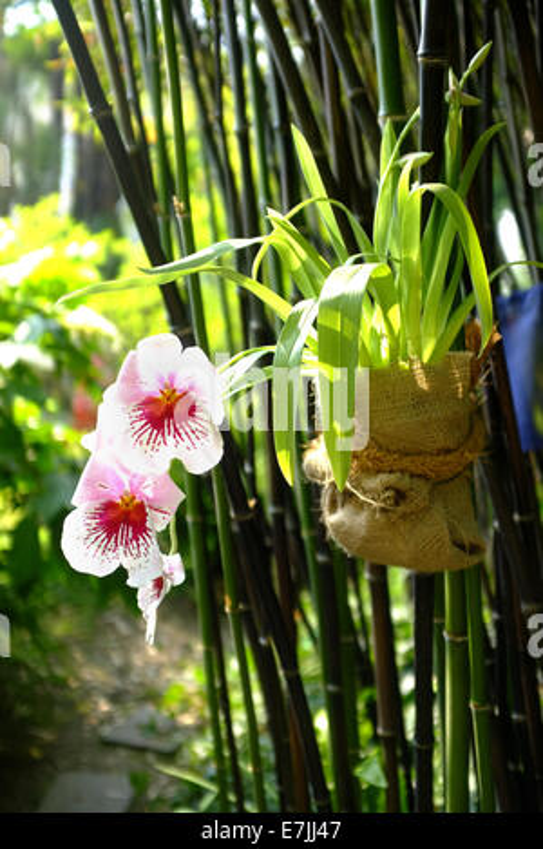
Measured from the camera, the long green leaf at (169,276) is 0.797 meters away.
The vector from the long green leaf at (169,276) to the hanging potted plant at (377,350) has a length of 0.147 meters.
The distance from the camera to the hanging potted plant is 0.860 meters.
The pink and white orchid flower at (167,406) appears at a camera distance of 0.773 meters.
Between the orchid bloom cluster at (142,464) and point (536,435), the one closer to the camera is the orchid bloom cluster at (142,464).
